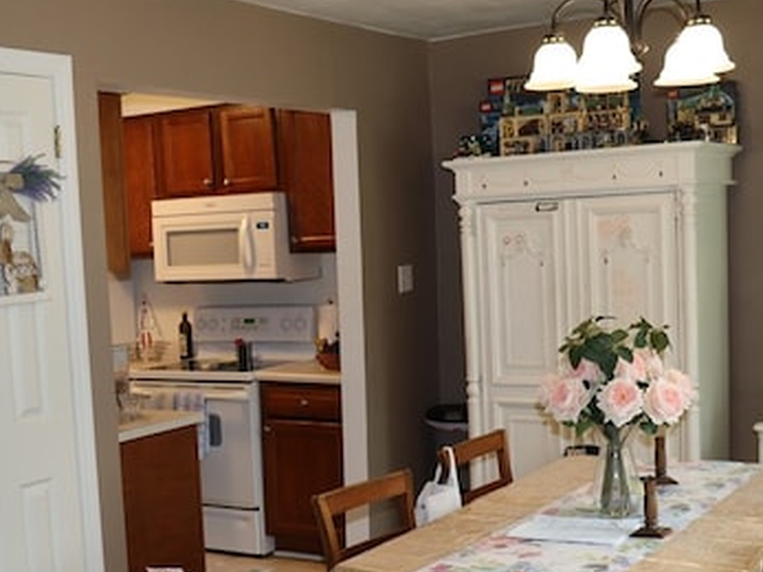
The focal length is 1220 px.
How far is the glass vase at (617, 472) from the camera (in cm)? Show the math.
Edges: (616, 427), (616, 518)
Actual span ≈ 23.4 cm
Span in pixels = 518 - 427 = 91 px
Depth = focal length * actual span / span in pixels = 1220 * 23.4 / 91 = 313.7 cm
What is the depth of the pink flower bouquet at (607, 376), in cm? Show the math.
Edges: (539, 393), (696, 392)
Actual span ≈ 38.7 cm
Span in pixels = sqrt((696 - 539)^2 + (393 - 392)^2) = 157 px
Depth = focal length * actual span / span in pixels = 1220 * 38.7 / 157 = 300.7 cm
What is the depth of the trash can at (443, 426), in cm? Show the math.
Edges: (445, 402), (445, 446)
Actual span ≈ 20.8 cm
Span in pixels = 446 - 402 = 44 px
Depth = focal length * actual span / span in pixels = 1220 * 20.8 / 44 = 576.7 cm
